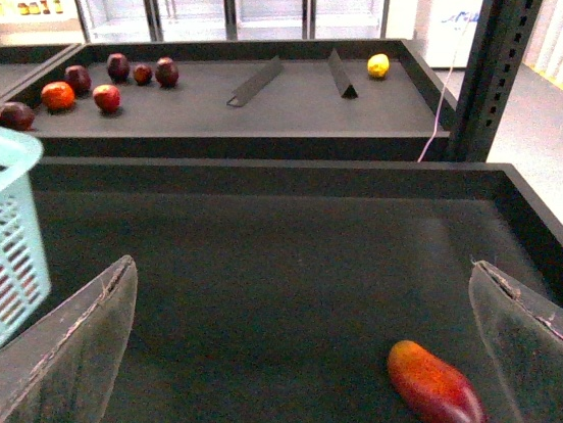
(1) What is the projected distance from the fingertips to the elongated orange-red fruit at 434,382 along the approach direction?
Solution: around 19.4 cm
(2) sideways + vertical offset from gripper axis to the elongated orange-red fruit at 434,382
Solution: 17.1 cm right and 33.7 cm down
